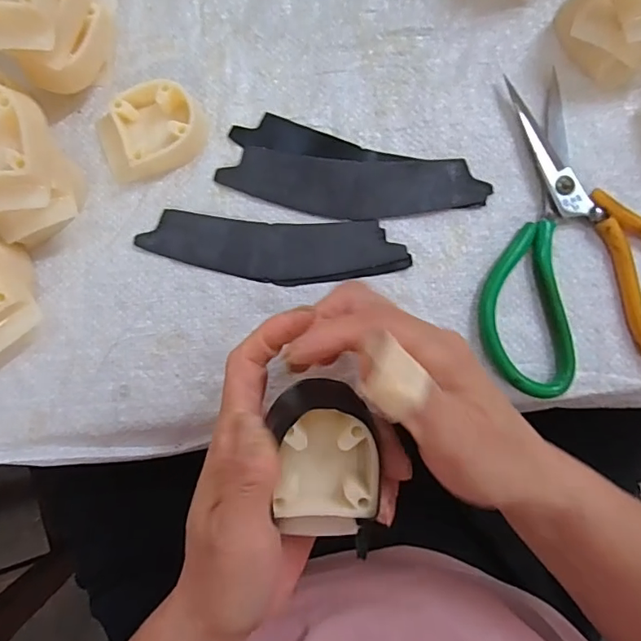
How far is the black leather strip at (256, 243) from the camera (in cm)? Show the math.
Opposite edges: (134, 244), (412, 260)
Actual span ≈ 16.5 cm
Span in pixels = √((412 - 134)² + (260 - 244)²) = 278 px
Focal length ≈ 500 px
Distance from the camera = focal length · actual span / span in pixels = 500 · 16.5 / 278 = 29.7 cm
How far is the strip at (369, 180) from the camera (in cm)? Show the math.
Opposite edges: (215, 180), (490, 194)
Actual span ≈ 16.7 cm
Span in pixels = √((490 - 215)² + (194 - 180)²) = 275 px
Distance from the camera = focal length · actual span / span in pixels = 500 · 16.7 / 275 = 30.4 cm
